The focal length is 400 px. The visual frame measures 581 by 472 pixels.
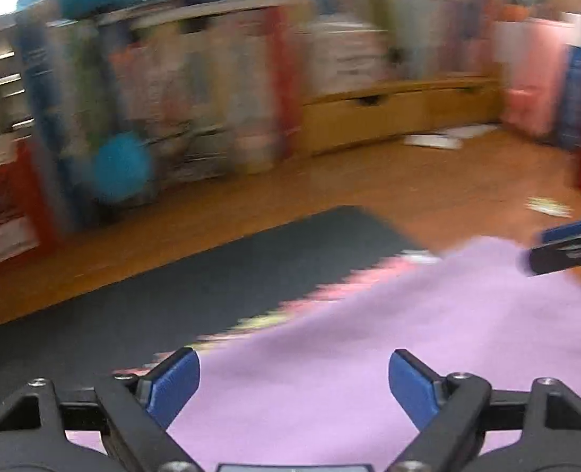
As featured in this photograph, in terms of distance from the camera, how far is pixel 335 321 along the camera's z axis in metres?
0.278

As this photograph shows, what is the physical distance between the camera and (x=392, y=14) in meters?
0.603

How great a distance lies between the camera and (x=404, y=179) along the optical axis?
1.617 feet

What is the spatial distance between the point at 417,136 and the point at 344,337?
478 mm

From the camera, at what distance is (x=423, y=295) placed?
29.4cm

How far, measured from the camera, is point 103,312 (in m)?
0.316

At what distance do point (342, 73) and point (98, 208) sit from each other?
1.261 feet

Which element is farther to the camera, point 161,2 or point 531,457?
point 161,2

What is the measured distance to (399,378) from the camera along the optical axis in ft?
0.406

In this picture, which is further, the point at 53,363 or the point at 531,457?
the point at 53,363

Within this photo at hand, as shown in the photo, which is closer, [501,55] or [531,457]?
[531,457]

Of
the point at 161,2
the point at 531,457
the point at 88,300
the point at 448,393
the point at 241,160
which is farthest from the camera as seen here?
the point at 241,160

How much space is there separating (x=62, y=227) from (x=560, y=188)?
65.2 cm

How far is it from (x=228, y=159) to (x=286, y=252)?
21.8 cm

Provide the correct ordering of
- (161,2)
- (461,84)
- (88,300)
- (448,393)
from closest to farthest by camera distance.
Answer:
(448,393) → (88,300) → (161,2) → (461,84)

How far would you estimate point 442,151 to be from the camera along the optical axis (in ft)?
1.886

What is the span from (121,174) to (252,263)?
0.201m

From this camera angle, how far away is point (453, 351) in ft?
0.787

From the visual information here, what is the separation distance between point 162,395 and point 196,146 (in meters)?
0.448

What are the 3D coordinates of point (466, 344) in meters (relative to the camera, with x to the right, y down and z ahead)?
(0.118, 0.072, 0.242)

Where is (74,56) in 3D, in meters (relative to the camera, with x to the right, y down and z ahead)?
(-0.251, -0.214, 0.382)

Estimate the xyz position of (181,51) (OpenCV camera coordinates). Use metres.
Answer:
(-0.142, -0.244, 0.468)

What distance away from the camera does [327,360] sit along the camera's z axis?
248 mm
